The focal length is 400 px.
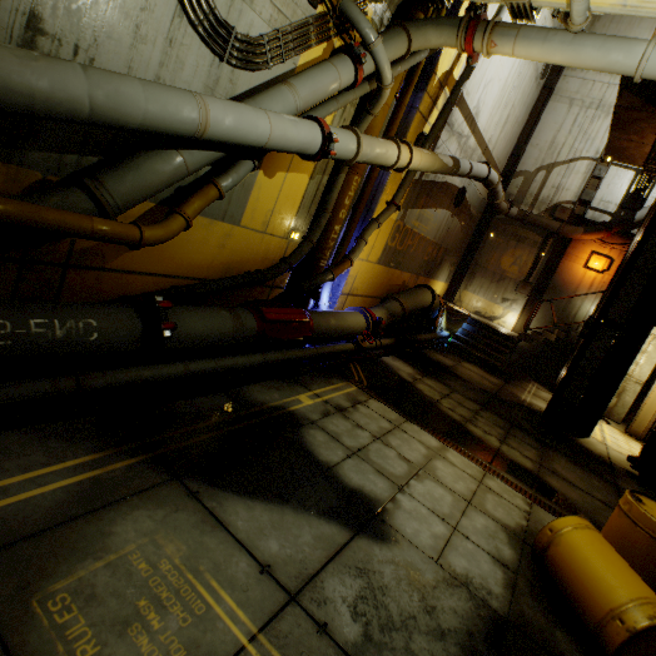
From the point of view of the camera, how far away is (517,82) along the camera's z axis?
13.8m

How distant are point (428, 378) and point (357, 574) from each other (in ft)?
22.3

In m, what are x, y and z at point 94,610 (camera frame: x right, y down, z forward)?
(-1.43, 1.73, 2.69)

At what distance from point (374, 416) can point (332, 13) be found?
665cm

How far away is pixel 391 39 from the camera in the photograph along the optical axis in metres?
6.68

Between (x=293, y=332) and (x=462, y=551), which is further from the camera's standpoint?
(x=293, y=332)

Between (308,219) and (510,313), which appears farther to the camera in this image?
(510,313)

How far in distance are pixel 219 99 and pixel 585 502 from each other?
8.28 m

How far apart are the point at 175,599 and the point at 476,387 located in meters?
9.58

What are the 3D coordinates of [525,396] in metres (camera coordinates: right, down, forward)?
(6.19, 2.10, 12.27)

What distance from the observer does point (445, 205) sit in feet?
45.4

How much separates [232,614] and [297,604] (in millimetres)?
508

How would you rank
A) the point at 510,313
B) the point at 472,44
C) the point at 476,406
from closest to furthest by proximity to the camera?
the point at 472,44 < the point at 476,406 < the point at 510,313

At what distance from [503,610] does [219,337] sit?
15.4ft

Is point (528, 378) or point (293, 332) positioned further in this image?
point (528, 378)

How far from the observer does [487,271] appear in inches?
701

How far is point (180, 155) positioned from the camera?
15.9ft

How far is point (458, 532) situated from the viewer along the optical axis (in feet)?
15.6

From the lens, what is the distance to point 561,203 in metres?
16.1

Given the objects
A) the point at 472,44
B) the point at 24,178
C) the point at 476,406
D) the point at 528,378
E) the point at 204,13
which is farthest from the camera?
the point at 528,378

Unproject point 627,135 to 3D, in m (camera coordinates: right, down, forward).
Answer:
(8.70, -5.59, 10.73)

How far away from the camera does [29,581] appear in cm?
271

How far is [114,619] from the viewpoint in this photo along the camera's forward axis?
269cm
